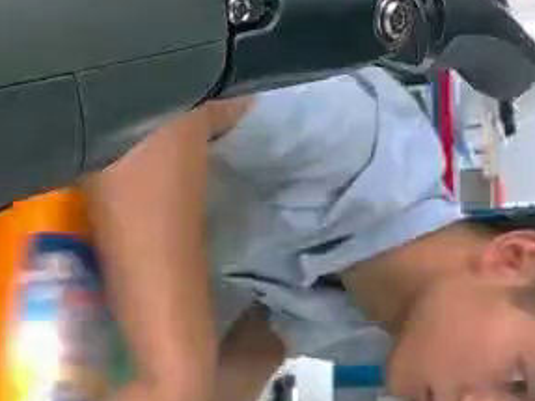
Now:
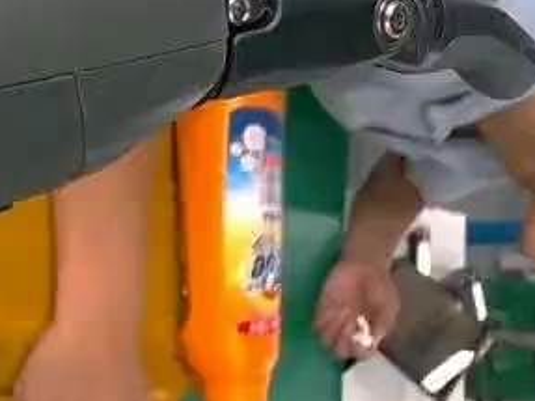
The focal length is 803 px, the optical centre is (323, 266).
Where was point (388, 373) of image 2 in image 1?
out of view
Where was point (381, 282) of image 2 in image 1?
out of view
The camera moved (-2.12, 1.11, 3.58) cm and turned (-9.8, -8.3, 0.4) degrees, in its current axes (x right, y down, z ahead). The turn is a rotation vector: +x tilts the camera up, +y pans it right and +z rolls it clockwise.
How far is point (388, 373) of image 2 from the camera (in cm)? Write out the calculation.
Same point in image 1: out of view, so can't triangulate
Estimated depth ≈ 106.1 cm
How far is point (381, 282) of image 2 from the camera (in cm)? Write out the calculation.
Same point in image 1: out of view, so can't triangulate
Estimated depth ≈ 84.2 cm
